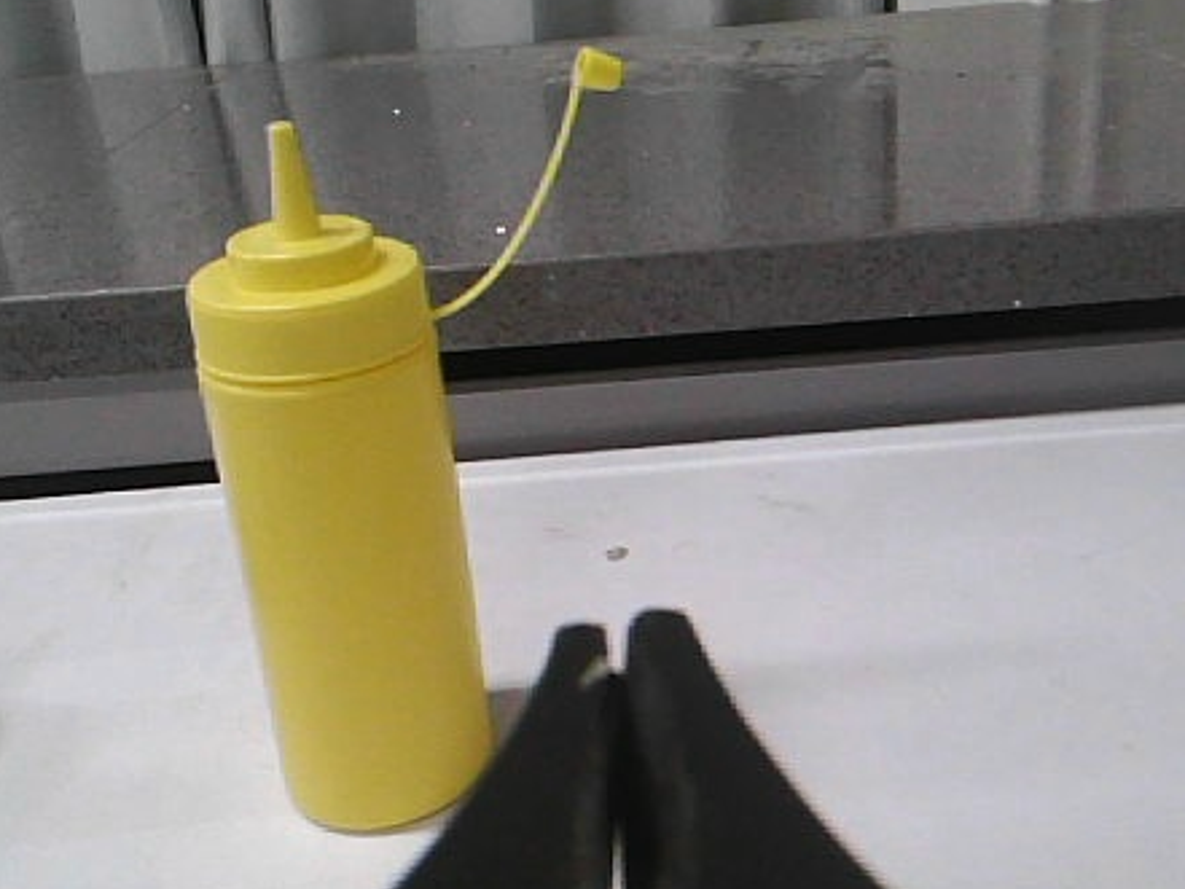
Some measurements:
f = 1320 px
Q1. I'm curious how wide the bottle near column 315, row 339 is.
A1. 6.0 centimetres

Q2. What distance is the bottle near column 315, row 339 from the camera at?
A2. 32.5 centimetres

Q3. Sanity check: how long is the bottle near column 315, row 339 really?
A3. 20.1 centimetres

